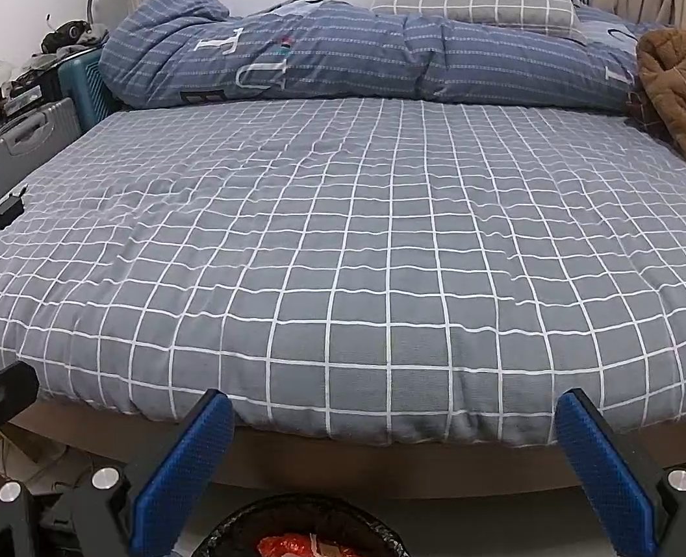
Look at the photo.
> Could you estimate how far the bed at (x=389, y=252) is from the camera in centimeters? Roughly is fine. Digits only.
41
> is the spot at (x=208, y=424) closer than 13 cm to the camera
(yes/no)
yes
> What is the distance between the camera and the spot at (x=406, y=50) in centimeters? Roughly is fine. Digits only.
85
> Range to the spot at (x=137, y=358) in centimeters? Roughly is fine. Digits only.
34
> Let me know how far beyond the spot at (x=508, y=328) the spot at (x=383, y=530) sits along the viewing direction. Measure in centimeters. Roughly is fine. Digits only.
10
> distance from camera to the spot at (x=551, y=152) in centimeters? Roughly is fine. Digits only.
63
